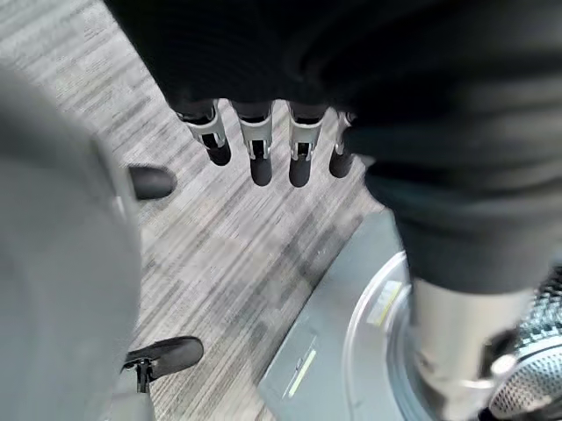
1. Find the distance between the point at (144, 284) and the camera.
Approx. 53.0cm
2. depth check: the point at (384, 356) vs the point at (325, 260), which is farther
The point at (325, 260)
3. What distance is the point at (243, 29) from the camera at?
Approx. 6.1cm
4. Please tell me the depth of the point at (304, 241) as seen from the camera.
Approx. 67.7cm
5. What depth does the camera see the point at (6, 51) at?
Approx. 47.4cm
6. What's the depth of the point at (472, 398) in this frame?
Approx. 9.6cm
